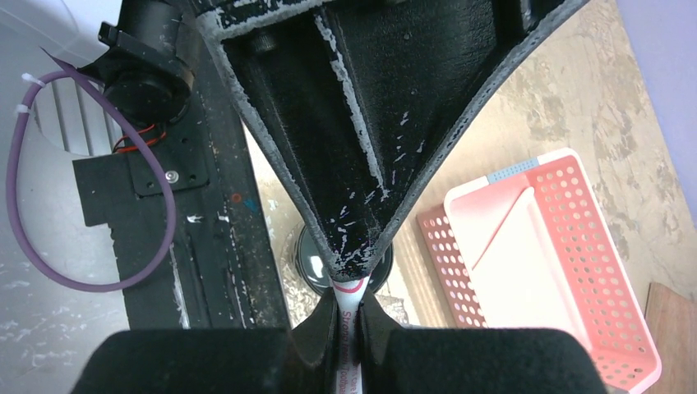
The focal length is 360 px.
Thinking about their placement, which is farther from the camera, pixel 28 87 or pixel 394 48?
pixel 28 87

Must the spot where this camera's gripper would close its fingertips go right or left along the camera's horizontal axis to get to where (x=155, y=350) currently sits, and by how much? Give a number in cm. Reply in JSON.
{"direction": "left", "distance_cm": 1.6}

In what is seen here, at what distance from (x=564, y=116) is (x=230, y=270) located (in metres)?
0.539

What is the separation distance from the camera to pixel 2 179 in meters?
0.321

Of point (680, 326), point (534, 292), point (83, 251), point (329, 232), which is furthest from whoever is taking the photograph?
point (680, 326)

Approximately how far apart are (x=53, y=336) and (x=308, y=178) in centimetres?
36.4

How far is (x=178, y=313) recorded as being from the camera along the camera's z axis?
13.66 inches

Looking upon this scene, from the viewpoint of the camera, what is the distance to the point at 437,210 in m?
0.389

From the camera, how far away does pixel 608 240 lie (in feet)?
1.413

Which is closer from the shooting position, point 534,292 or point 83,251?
point 83,251

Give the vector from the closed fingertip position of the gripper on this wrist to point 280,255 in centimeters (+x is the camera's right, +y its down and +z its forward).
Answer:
(-7.9, 2.4, 24.6)

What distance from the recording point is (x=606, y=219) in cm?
55.0

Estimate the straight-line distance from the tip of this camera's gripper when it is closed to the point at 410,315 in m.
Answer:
0.304

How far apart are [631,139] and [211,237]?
0.677m

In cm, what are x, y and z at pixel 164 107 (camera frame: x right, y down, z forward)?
(-17.0, -8.5, 31.7)

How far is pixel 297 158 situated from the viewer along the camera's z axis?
0.272 ft

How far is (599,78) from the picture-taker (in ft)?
1.973

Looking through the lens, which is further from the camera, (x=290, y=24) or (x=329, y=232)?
(x=329, y=232)

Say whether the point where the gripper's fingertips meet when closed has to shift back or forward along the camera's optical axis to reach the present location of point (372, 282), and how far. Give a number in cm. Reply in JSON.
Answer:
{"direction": "forward", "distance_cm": 18.4}

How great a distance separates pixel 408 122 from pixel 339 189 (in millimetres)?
23

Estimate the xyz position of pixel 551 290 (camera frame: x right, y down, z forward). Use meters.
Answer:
(0.273, 0.123, 0.492)

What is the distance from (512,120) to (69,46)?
1.684 ft

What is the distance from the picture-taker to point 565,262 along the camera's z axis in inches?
19.42

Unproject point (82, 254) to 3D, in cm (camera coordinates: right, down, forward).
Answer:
(-25.5, 5.0, 33.0)

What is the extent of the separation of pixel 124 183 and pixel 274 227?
0.506 feet

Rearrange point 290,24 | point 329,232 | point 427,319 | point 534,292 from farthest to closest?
point 534,292 > point 427,319 > point 329,232 > point 290,24

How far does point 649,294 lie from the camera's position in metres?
0.546
